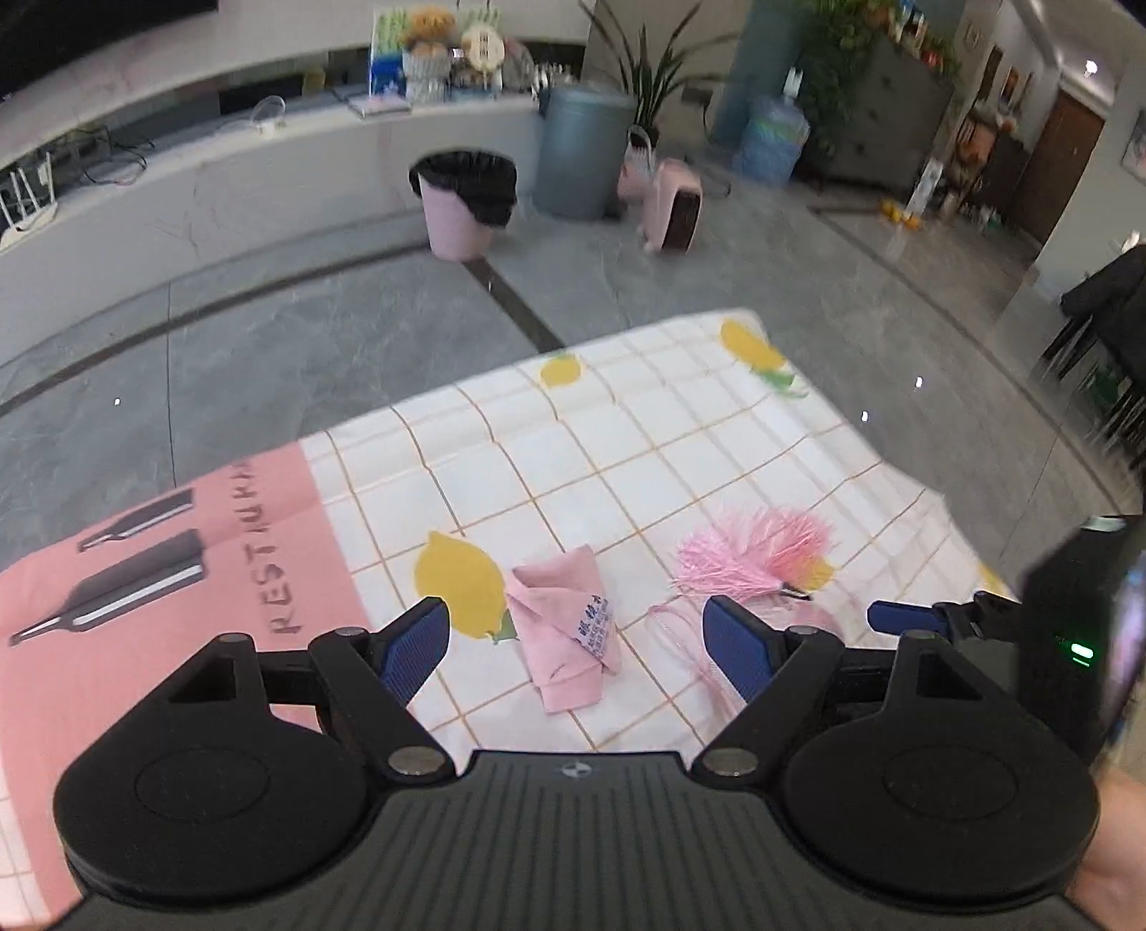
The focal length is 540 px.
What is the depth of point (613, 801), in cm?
5.4
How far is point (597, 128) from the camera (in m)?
1.198
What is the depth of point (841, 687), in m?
0.083
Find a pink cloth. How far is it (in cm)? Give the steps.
Location: (559, 609)
Endpoints: (522, 645), (611, 617)
Size in pixels = sqrt((611 - 522)^2 + (645 - 617)^2) = 93 px
Real size ≈ 4.6 cm
Depth = focal length * real size / size in pixels = 540 * 4.6 / 93 = 26.7 cm
